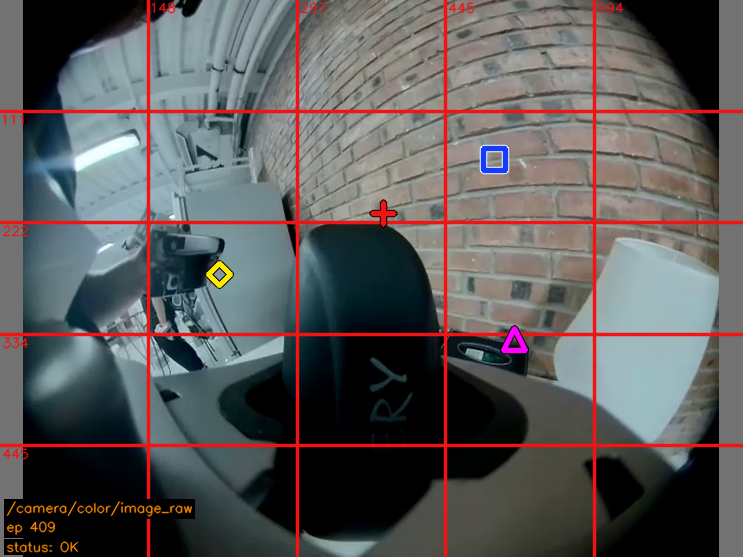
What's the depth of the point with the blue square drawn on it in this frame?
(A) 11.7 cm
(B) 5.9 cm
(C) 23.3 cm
C
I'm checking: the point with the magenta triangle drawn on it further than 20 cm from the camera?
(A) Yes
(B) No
A
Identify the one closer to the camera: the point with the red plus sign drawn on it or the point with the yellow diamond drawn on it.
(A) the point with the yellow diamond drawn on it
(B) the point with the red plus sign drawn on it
B
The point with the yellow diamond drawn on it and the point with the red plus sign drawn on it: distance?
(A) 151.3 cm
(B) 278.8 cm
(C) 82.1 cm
C
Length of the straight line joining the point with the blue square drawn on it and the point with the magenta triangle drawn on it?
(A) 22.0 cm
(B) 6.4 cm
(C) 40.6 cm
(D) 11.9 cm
C
